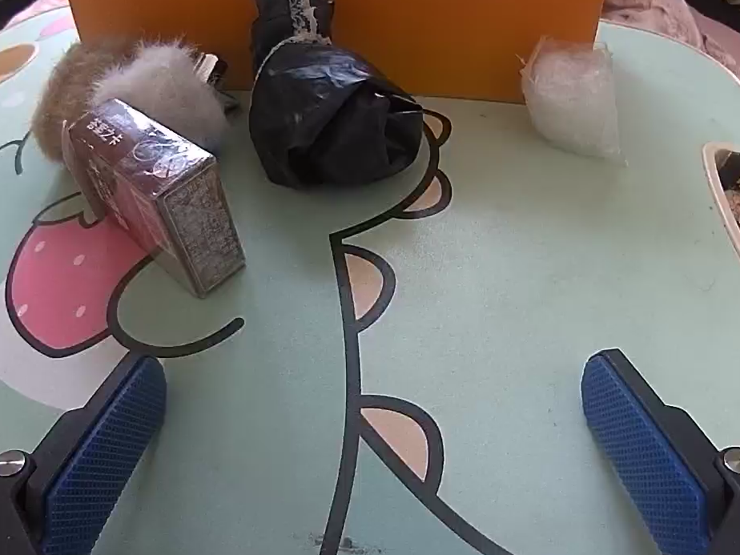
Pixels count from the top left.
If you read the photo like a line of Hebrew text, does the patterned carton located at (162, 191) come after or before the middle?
After.
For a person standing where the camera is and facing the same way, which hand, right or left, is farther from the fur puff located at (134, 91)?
Right.
